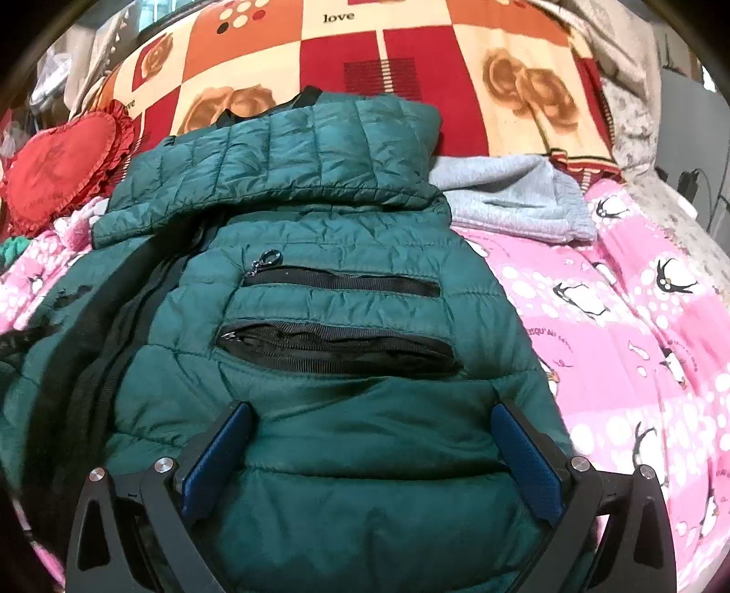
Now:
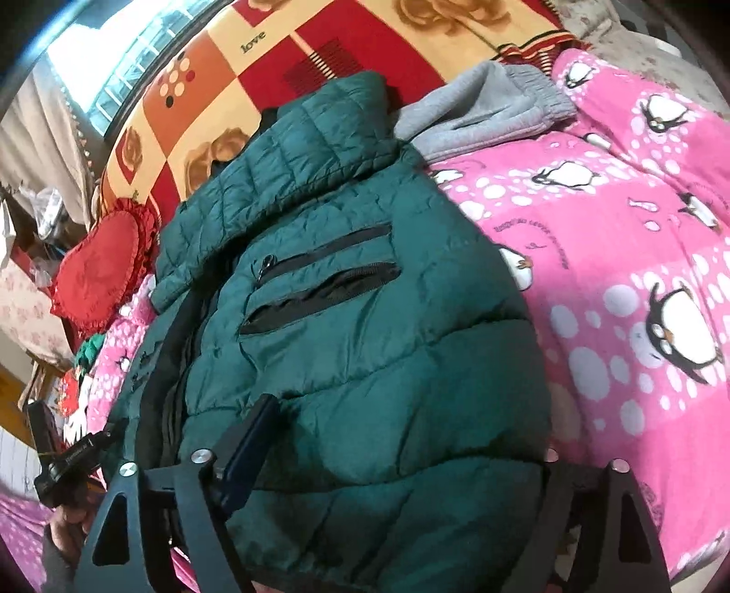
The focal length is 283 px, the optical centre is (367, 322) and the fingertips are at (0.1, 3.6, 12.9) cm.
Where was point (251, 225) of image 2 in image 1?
[249, 198]
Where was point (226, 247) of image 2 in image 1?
[208, 209]
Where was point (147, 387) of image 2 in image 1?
[58, 350]
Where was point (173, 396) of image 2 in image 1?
[96, 384]
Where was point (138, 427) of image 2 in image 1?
[35, 401]
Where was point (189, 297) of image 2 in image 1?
[143, 249]
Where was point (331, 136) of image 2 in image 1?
[376, 150]
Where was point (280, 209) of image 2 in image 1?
[289, 197]
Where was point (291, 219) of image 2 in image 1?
[295, 214]
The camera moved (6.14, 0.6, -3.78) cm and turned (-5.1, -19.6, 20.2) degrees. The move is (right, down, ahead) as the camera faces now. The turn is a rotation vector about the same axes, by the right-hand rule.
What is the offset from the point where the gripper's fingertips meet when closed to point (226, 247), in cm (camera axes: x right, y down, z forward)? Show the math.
In image 1: (208, 209)
Lens distortion: too large to triangulate
Depth ≈ 28.0 cm
Right of the camera ≈ -15.8 cm
Down from the camera ≈ -8.4 cm
Offset = (right, down, depth) - fingertips = (-15.8, -8.4, 28.0) - (0.1, 3.6, 12.9) = (-15.9, -12.0, 15.1) cm
Between the fingers? no
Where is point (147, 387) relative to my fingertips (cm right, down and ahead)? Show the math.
In image 1: (58, 350)
Lens distortion: too large to triangulate
Depth ≈ 18.2 cm
Right of the camera ≈ -18.8 cm
Down from the camera ≈ 5.6 cm
Offset = (right, down, depth) - fingertips = (-18.8, 5.6, 18.2) - (0.1, 3.6, 12.9) = (-18.9, 2.0, 5.3) cm
Between the fingers? no
